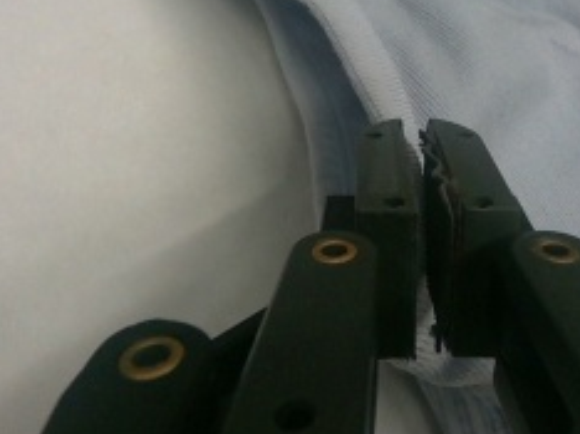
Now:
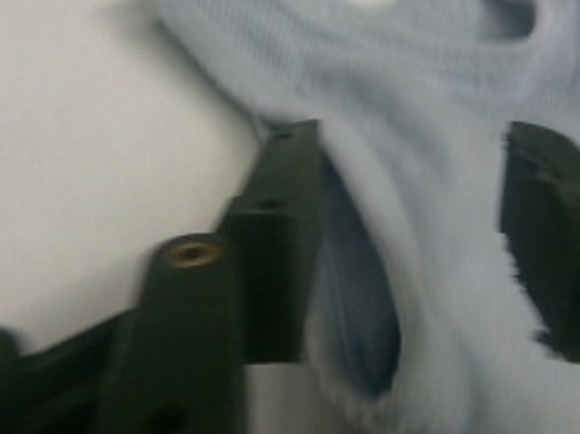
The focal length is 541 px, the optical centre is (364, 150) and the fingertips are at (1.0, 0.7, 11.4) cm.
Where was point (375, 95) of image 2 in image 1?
out of view
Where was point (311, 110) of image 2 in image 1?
out of view
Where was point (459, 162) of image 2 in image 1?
[479, 50]
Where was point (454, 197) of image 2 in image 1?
[473, 88]
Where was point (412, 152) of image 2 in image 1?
[424, 35]
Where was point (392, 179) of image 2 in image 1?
[396, 60]
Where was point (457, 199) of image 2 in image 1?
[476, 91]
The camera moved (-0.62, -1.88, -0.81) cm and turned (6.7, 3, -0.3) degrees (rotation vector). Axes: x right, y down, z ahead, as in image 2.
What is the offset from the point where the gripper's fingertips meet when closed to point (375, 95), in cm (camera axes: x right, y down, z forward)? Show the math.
Match in image 1: out of view, so can't triangulate
Depth by eye ≈ 20.7 cm
Right of the camera = (x − centre x) × depth / focal length = (375 − 364) × 20.7 / 541 = 0.4 cm
Down from the camera = (y − centre y) × depth / focal length = (95 − 150) × 20.7 / 541 = -2.1 cm
Offset = (right, down, depth) − fingertips = (0.4, -2.1, 20.7) − (1.0, 0.7, 11.4) = (-0.6, -2.8, 9.3) cm
Between the fingers? no
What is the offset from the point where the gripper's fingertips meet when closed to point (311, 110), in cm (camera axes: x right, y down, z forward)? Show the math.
Match in image 1: out of view, so can't triangulate
Depth by eye ≈ 20.2 cm
Right of the camera = (x − centre x) × depth / focal length = (311 − 364) × 20.2 / 541 = -2.0 cm
Down from the camera = (y − centre y) × depth / focal length = (110 − 150) × 20.2 / 541 = -1.5 cm
Offset = (right, down, depth) − fingertips = (-2.0, -1.5, 20.2) − (1.0, 0.7, 11.4) = (-3.0, -2.2, 8.8) cm
Between the fingers? no
